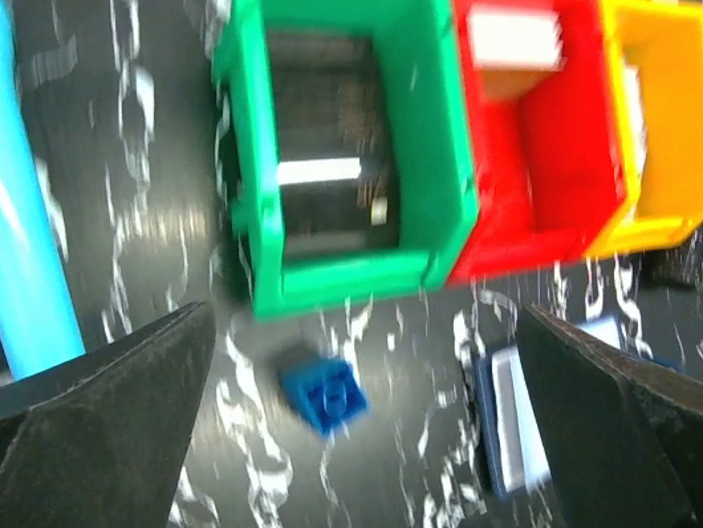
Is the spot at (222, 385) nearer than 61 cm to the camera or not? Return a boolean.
True
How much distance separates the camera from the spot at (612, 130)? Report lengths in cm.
32.9
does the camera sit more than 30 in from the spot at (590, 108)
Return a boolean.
False
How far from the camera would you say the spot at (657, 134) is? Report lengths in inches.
16.4
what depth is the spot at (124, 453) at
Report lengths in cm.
9.8
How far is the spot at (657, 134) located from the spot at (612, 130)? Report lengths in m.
0.123
